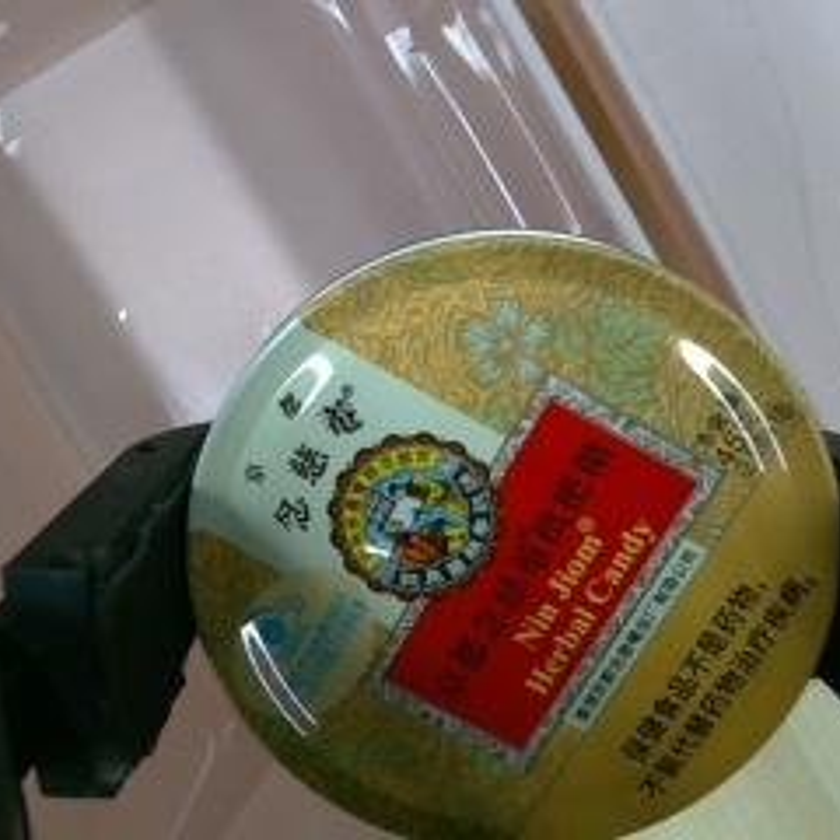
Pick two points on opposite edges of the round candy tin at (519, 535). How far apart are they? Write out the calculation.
Physical span ≈ 6.0 cm
Opposite edges: (194, 535), (834, 535)
Span in the image = 834 - 194 = 640 px
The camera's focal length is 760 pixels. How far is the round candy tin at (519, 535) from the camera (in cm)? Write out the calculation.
Depth = focal length * physical span / span in the image = 760 * 6.0 / 640 = 7.1 cm
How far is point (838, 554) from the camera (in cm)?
7.0
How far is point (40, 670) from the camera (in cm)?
6.1
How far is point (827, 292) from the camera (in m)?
0.14
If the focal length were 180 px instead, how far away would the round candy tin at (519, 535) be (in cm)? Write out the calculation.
Depth = focal length * physical span / span in the image = 180 * 6.0 / 640 = 1.7 cm
